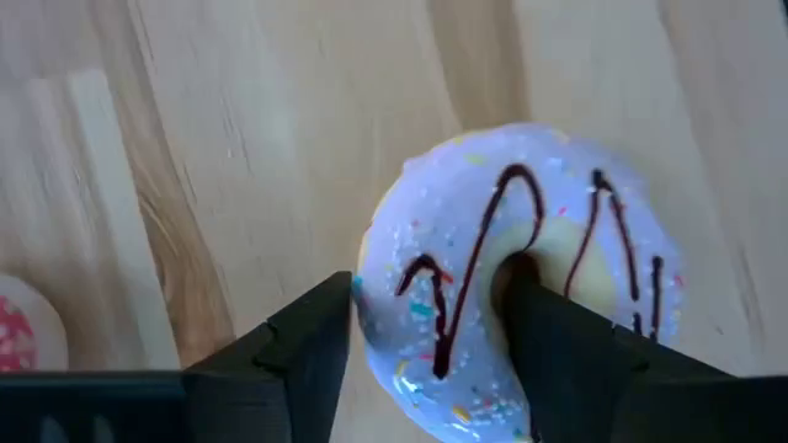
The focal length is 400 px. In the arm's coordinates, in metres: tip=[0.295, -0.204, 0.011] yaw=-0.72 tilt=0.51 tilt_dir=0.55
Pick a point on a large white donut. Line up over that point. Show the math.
Large white donut: pixel (530, 234)
Spot straight below the gripper: (433, 294)
Offset right in the image ~ 0.020 m
Offset up in the image ~ 0.015 m
Image right, in the arm's axes = (cos(yaw), sin(yaw)) = (cos(-0.72), sin(-0.72)) = (0.752, -0.659)
Image up, in the arm's axes = (-sin(yaw), cos(yaw)) = (0.659, 0.752)
Move = offset right * image right + offset up * image up = 0.020 * (0.752, -0.659) + 0.015 * (0.659, 0.752) = (0.025, -0.002) m
Goal = tip + move = (0.295, -0.204) + (0.025, -0.002) = (0.320, -0.206) m
Distance to move = sqrt(0.025**2 + (-0.002)**2) = 0.025 m
Lined up already (within 0.02 m)? 0.025 >= 0.02, so no
